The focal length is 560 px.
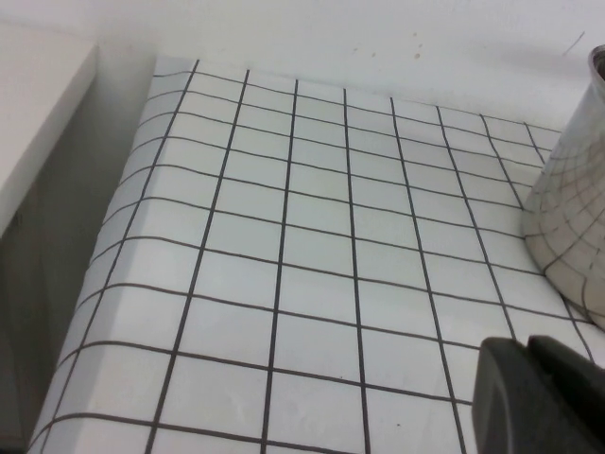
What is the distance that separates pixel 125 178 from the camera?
1.326ft

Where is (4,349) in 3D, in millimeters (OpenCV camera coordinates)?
(-336, 135, 640)

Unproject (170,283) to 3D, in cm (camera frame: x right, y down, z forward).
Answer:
(-7.4, 3.0, 31.5)

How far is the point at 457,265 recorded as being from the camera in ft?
1.261

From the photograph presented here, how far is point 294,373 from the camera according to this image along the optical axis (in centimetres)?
28.7

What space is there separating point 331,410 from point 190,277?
109mm

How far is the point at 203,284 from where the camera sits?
31.9cm

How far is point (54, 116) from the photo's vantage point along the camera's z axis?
0.437 meters

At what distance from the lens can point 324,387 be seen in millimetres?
284

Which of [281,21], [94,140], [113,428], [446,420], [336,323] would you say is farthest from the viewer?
[94,140]

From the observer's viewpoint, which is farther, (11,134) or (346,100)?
(346,100)

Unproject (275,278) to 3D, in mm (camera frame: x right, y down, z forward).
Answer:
(-17, 29, 336)

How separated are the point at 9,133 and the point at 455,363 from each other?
32.9cm

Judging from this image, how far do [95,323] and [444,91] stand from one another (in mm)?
424

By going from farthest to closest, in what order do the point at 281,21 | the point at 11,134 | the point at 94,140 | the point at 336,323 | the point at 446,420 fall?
the point at 94,140 → the point at 281,21 → the point at 11,134 → the point at 336,323 → the point at 446,420

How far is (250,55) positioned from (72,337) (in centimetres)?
34.5

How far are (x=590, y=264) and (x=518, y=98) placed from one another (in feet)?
0.931

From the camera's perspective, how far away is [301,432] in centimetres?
26.2

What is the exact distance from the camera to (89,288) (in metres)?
0.315

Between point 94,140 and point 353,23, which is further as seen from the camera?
point 94,140

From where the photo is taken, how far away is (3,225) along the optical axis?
0.352 m

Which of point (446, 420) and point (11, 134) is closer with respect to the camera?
point (446, 420)

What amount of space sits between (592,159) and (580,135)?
0.076ft
